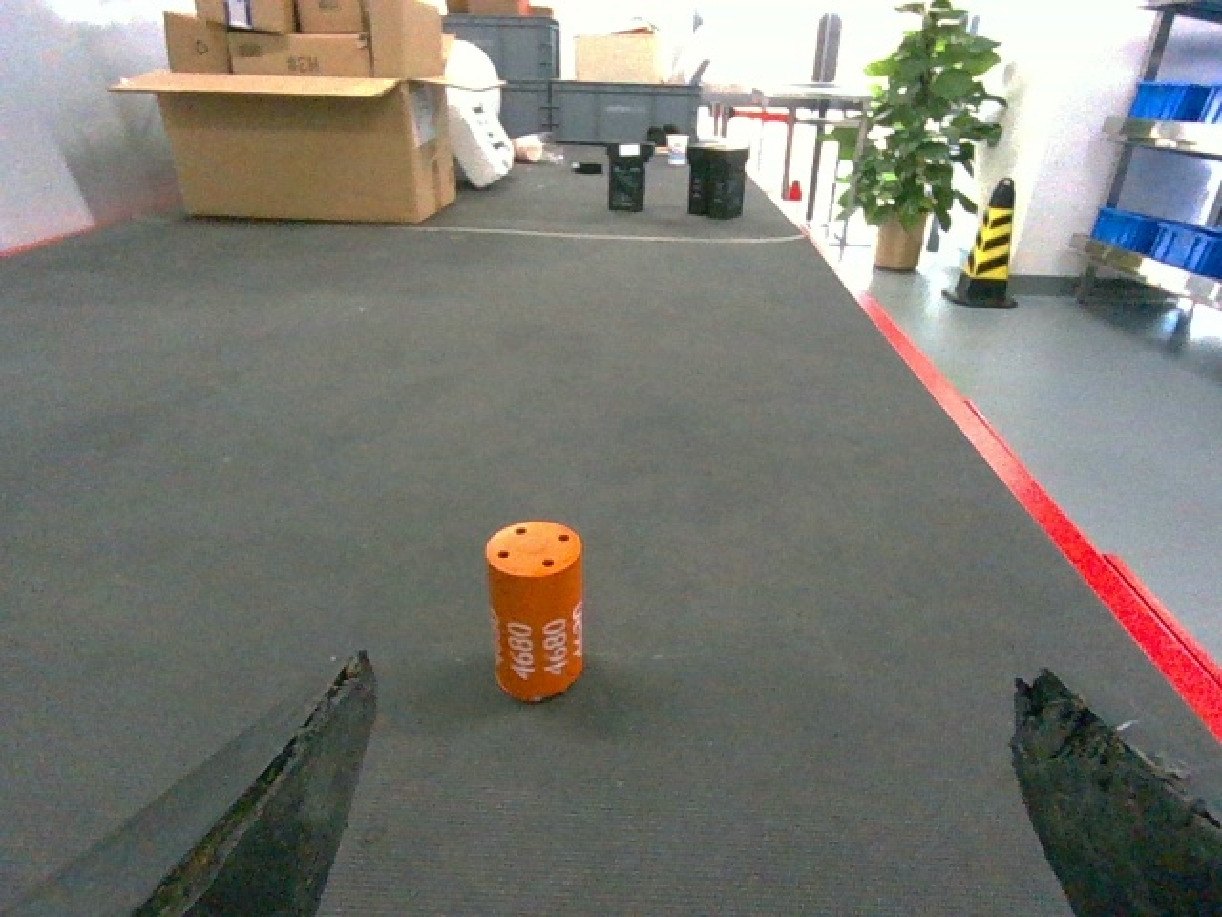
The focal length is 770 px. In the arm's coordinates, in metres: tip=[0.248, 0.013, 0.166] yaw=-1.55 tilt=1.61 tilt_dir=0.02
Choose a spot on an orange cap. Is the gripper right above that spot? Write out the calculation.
Orange cap: pixel (535, 612)
Going straight down, the gripper lands: below the image
Error right in the image ≈ -0.048 m
Error up in the image ≈ 0.202 m
Image right, in the arm's axes = (cos(yaw), sin(yaw)) = (cos(-1.55), sin(-1.55)) = (0.021, -1.000)
Image up, in the arm's axes = (-sin(yaw), cos(yaw)) = (1.000, 0.021)
Move = error right * image right + error up * image up = -0.048 * (0.021, -1.000) + 0.202 * (1.000, 0.021) = (0.201, 0.052) m
Target = tip + move = (0.248, 0.013) + (0.201, 0.052) = (0.449, 0.065) m
Length of the move = sqrt(0.201^2 + 0.052^2) = 0.208 m
Lined up (within 0.02 m)? 0.208 >= 0.02, so no
